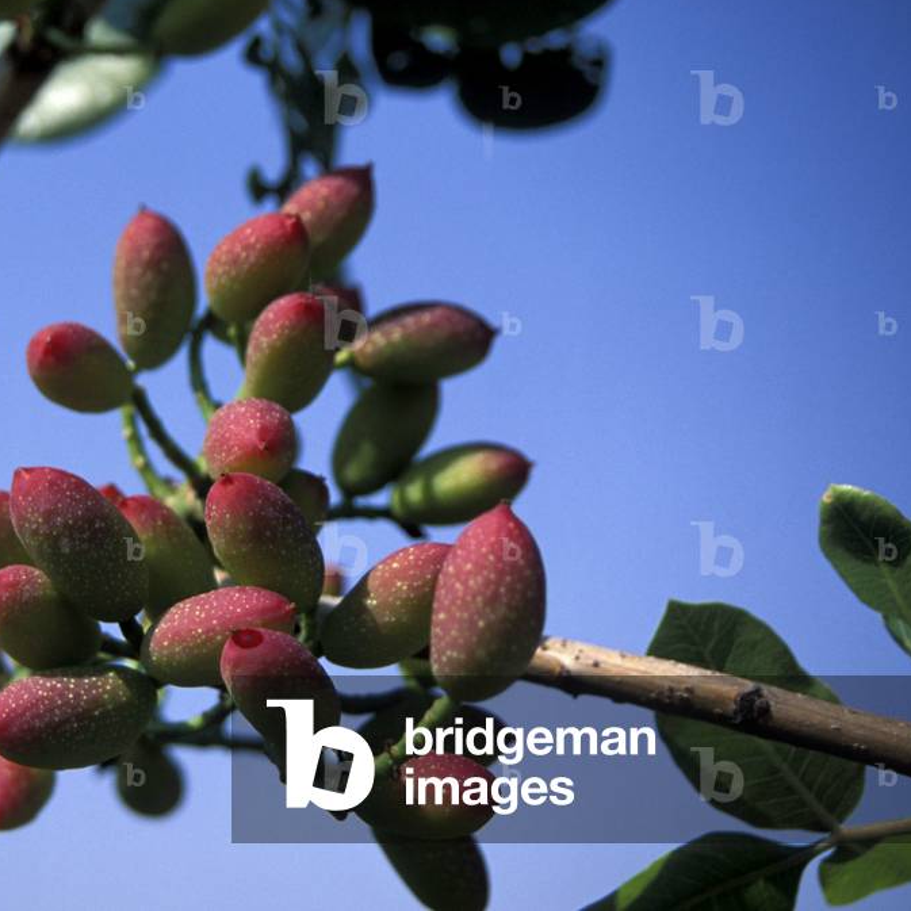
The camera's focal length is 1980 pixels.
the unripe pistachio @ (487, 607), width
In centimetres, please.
1.2 cm
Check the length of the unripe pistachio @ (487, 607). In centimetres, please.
2.2 cm
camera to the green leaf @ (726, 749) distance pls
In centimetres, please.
25.9 cm
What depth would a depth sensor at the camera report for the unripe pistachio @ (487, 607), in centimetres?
21.5 cm
